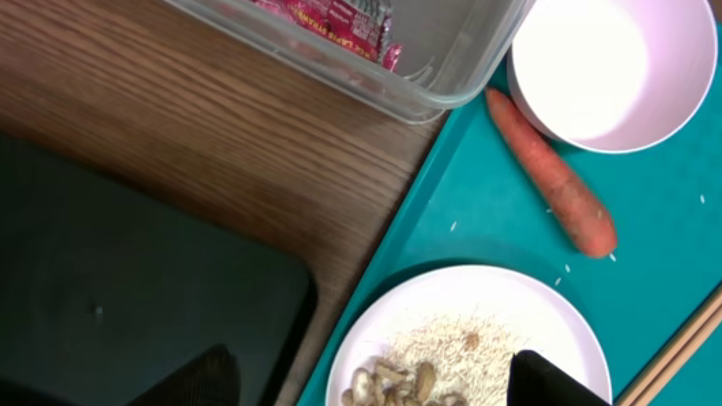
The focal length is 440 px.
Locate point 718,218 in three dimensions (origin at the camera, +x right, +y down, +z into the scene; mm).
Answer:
(249, 11, 296)

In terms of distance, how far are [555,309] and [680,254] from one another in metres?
0.101

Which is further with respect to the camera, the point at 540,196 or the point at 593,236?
the point at 540,196

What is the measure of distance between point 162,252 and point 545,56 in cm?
28.2

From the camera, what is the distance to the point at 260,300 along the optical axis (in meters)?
0.294

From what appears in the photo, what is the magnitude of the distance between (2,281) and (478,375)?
1.038 feet

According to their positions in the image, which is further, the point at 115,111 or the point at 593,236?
the point at 115,111

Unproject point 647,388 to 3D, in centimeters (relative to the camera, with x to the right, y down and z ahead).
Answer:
(20.0, 13.0, 29.6)

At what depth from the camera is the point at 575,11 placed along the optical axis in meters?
0.287

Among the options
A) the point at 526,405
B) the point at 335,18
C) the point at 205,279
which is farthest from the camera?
the point at 205,279

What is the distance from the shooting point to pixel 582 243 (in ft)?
0.913

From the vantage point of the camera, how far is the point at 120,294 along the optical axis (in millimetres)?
293

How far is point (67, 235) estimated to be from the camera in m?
0.292

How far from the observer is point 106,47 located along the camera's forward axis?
294mm

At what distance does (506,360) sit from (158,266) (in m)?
0.238

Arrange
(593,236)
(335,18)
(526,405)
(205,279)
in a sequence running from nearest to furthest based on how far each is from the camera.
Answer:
(526,405), (335,18), (593,236), (205,279)

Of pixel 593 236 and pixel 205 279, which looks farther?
pixel 205 279

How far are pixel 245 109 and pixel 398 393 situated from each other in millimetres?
211

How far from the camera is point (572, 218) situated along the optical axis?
0.274m

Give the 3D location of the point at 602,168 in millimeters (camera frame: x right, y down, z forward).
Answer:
(164, -24, 294)

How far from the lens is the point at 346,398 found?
0.953 feet

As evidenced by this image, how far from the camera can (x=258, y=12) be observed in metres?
0.191

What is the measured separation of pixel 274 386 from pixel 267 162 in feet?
0.490
